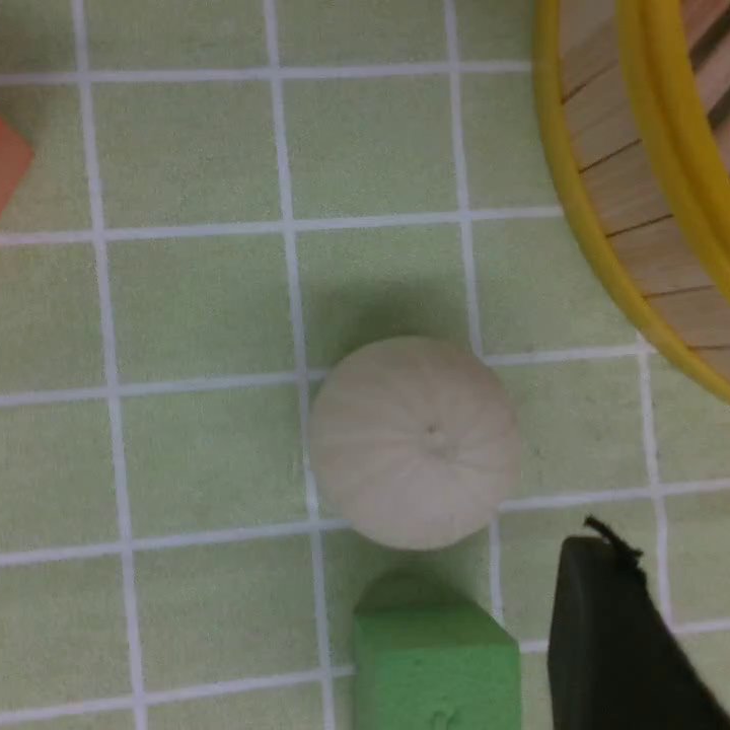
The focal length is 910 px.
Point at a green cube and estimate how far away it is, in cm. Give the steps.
Pixel: (439, 682)
Endpoints: (354, 651), (519, 651)
Apparent size = 519 - 354 = 165 px
True size ~ 4.0 cm
Depth = focal length * true size / apparent size = 910 * 4.0 / 165 = 22.1 cm
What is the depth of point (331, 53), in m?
0.249
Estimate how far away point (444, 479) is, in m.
0.214
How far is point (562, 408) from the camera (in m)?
0.256
